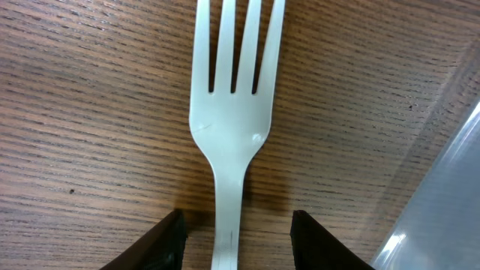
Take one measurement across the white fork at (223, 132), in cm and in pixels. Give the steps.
True span ≈ 2.6 cm
Opposite edges: (190, 129), (266, 136)
Apparent span = √((266 − 190)² + (136 − 129)²) = 76 px
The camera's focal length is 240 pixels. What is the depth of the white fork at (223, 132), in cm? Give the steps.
Distance = focal length × true span ÷ apparent span = 240 × 2.6 ÷ 76 = 8.2 cm
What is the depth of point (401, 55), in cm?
8.4
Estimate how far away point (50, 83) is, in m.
0.07
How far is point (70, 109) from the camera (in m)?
0.08
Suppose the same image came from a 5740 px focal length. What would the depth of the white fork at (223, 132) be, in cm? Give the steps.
Distance = focal length × true span ÷ apparent span = 5740 × 2.6 ÷ 76 = 196.4 cm
